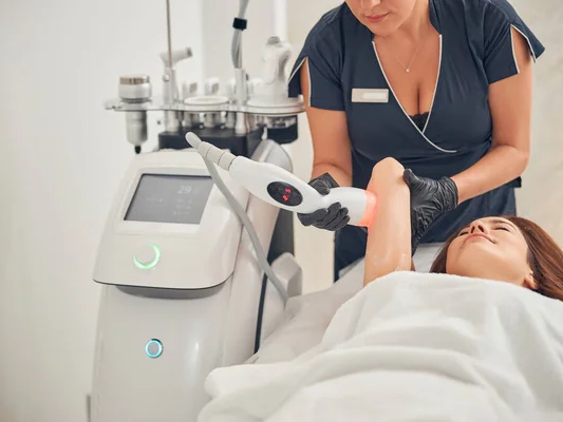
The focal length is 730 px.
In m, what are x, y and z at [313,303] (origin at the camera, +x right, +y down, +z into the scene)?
(0.06, 0.18, 1.45)

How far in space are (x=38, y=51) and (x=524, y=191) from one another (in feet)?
5.28

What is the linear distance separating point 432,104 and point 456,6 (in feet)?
0.68

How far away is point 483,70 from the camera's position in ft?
4.80

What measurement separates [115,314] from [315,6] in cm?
146

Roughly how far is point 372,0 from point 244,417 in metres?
0.78

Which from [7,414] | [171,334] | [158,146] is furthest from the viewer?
[7,414]

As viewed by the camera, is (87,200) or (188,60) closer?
(87,200)

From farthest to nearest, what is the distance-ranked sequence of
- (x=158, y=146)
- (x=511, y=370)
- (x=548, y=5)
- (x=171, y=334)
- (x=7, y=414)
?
(x=548, y=5)
(x=7, y=414)
(x=158, y=146)
(x=171, y=334)
(x=511, y=370)

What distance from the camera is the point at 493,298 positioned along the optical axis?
110cm

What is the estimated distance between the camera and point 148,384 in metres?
1.23

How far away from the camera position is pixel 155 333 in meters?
1.26

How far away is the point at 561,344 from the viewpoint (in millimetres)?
1078

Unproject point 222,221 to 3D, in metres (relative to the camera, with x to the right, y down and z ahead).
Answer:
(-0.11, 0.02, 1.32)

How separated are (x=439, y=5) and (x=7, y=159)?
41.1 inches

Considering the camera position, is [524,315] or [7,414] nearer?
[524,315]

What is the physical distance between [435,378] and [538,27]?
166 cm

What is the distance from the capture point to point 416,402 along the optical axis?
924mm

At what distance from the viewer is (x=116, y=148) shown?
6.94ft

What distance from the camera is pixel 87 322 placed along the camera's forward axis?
209 cm

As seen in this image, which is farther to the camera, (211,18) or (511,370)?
(211,18)

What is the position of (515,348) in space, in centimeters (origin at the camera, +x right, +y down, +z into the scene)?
(34, 20, 106)

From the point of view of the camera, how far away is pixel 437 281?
118cm
